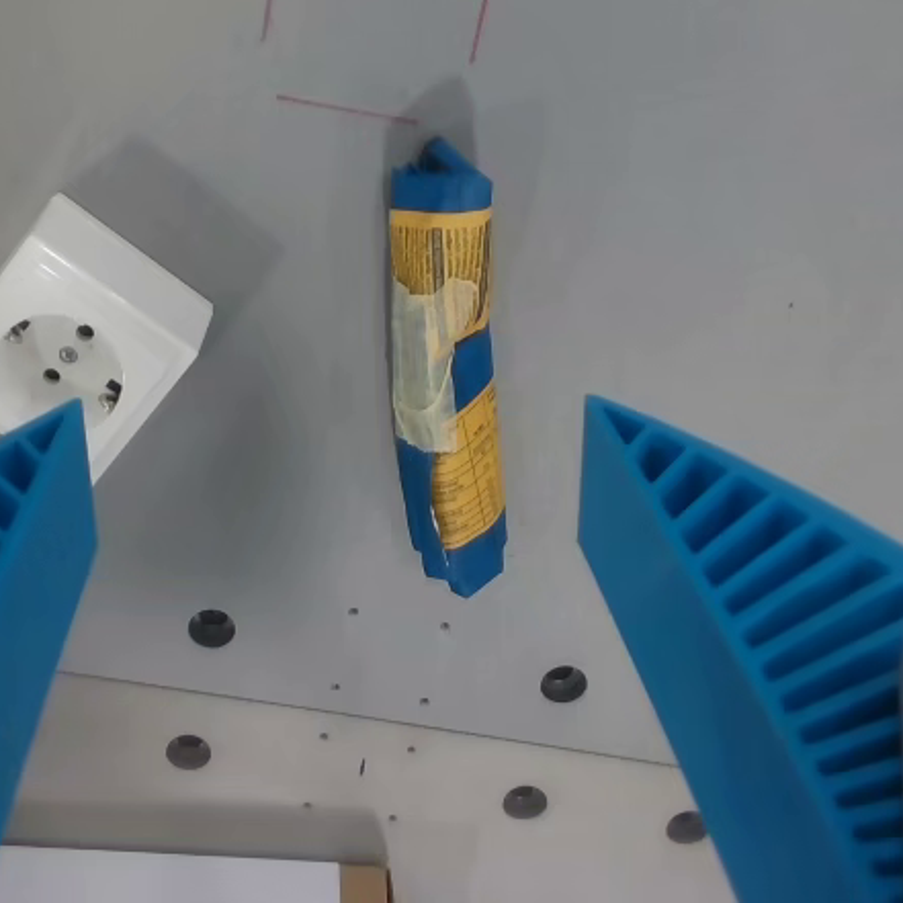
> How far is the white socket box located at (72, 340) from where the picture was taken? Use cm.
39 cm
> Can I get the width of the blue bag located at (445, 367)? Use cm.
3 cm
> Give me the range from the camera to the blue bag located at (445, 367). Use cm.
40 cm
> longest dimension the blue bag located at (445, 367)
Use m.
0.16 m
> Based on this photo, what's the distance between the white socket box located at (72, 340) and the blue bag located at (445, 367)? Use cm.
12 cm
